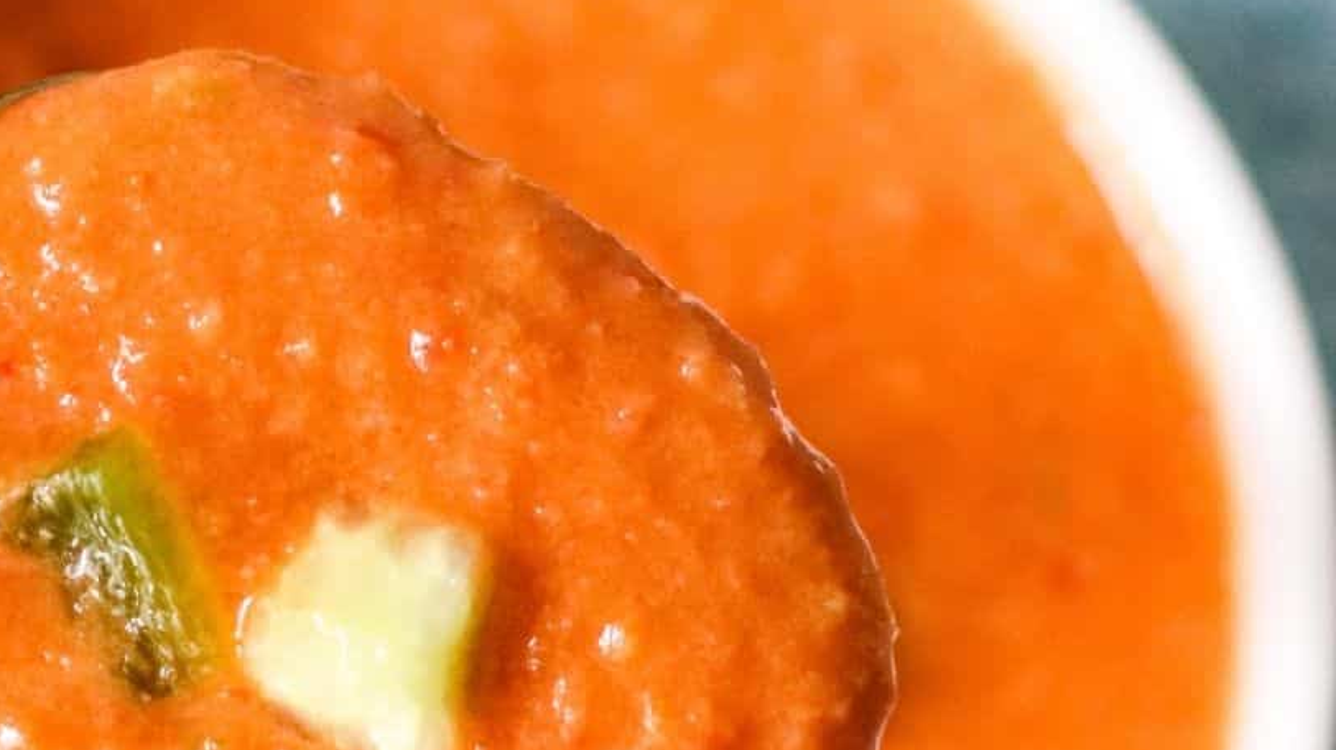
Identify the one closer to the camera: the green pepper chunk near <124, 561> or the point at <1180, 591>.
A) the point at <1180, 591>
B) the green pepper chunk near <124, 561>
B) the green pepper chunk near <124, 561>
What is the distance between the green pepper chunk near <124, 561> and the point at <1180, 591>, measured point to point?
A) 36 mm
B) 66 mm
B) 66 mm
How far back from the lens is the point at <700, 206>?
A) 158 mm
B) 231 mm
B) 231 mm
the point at <836, 79> vs the point at <703, 384>, which is further away
A) the point at <703, 384>
B) the point at <836, 79>
B) the point at <836, 79>
